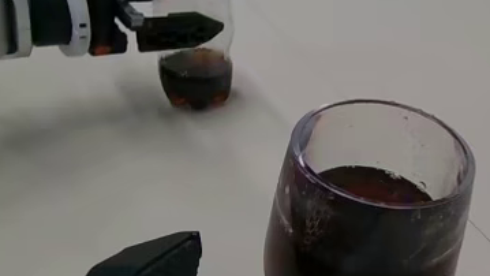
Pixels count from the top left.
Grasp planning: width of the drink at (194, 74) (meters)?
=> About 0.059 meters, judging by the image.
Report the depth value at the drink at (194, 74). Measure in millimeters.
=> It's about 441 millimeters away.
